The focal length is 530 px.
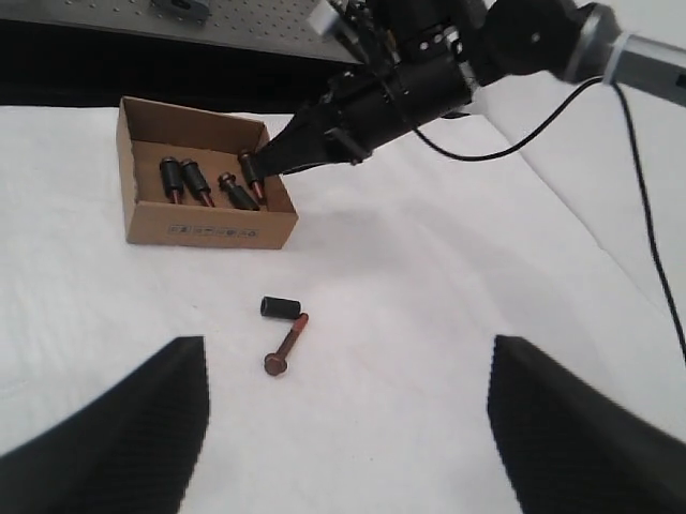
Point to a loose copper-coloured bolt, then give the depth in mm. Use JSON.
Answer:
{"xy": [285, 348], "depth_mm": 443}

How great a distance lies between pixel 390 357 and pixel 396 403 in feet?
0.152

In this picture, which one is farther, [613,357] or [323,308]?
[613,357]

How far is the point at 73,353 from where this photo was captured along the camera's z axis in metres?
0.379

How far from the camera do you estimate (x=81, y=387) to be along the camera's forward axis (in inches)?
14.43

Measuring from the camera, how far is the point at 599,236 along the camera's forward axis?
2.700ft

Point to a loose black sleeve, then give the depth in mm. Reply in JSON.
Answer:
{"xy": [281, 310], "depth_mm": 464}

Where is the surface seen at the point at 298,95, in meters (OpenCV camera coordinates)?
(-0.063, -0.193, 0.739)

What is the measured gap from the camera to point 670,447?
0.074m

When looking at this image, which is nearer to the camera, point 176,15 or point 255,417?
point 255,417

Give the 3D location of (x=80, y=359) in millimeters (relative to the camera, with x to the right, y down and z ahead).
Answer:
(-186, 89, 378)

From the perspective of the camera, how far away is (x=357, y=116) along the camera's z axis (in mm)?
418

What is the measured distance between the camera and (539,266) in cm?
71.3

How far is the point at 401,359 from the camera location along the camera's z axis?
0.503 meters

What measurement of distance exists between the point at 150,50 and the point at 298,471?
1.509ft

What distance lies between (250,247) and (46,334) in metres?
0.188

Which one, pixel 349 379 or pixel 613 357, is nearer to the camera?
pixel 349 379

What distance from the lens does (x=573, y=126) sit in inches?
32.48

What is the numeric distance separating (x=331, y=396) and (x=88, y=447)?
0.386 metres
